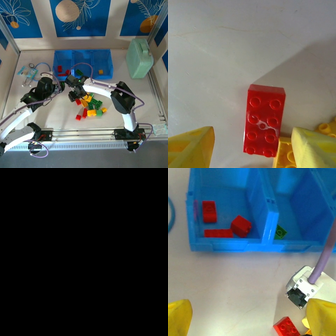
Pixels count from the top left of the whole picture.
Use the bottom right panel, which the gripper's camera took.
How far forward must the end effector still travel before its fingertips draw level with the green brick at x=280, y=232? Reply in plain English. Measured along the approach axis, the fingertips are short of the green brick at x=280, y=232 by 283 millimetres.
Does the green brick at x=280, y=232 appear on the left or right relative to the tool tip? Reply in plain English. To reach the green brick at x=280, y=232, the hand has to go right.
